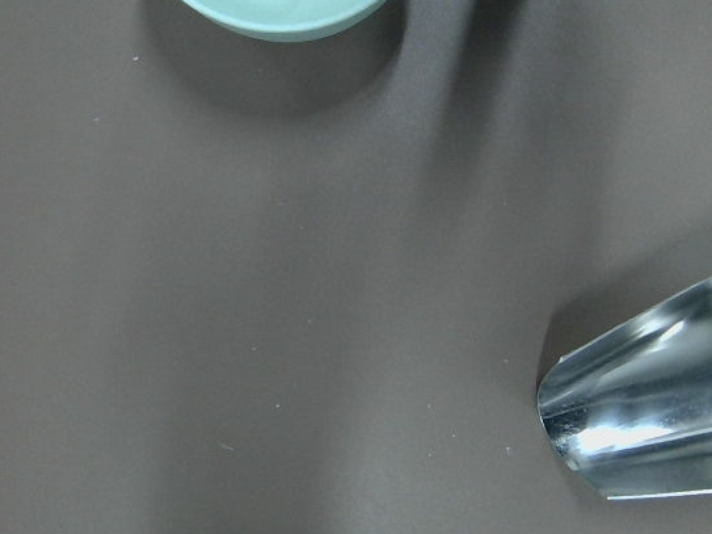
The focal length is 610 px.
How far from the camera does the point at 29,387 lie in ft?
1.00

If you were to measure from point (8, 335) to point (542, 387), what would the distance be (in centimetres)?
26.6

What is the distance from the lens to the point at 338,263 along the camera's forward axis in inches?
11.93

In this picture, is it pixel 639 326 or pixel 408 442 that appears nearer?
pixel 639 326

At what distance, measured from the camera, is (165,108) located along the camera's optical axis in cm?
30.4

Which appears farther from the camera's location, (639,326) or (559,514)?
(559,514)

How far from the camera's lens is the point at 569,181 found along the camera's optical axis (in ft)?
0.99

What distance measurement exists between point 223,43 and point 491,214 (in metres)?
0.16

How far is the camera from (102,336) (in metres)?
0.30

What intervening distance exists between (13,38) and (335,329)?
0.22m

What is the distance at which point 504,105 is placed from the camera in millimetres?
303

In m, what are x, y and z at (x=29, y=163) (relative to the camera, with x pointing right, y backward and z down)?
(-0.166, -0.305, -0.053)

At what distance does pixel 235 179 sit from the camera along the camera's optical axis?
304 millimetres

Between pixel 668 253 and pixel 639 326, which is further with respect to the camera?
pixel 668 253

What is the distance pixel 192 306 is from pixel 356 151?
0.11 metres

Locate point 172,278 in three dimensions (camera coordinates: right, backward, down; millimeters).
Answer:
(-92, -304, 6)

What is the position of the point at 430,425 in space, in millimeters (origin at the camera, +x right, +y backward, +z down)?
(37, -302, 79)

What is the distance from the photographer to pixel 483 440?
302mm

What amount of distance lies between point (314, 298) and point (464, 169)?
0.10 m

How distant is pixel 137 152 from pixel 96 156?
21 mm

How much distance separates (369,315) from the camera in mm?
303
